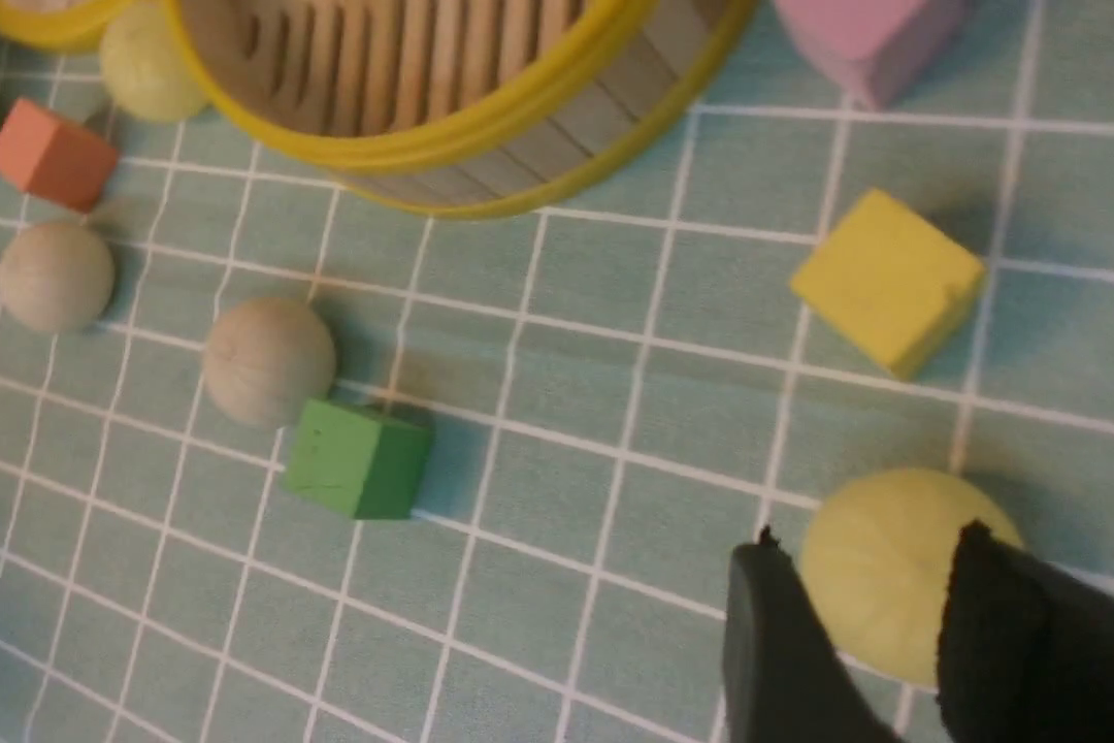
### Between the yellow-green bun near <884, 529> and the image centre, which has the smaller pixel x-coordinate, the centre or the object?
The centre.

### Does hugging the right side of the frame give more or less clearance from the yellow-green bun near <884, 529> than hugging the left side?
Less.

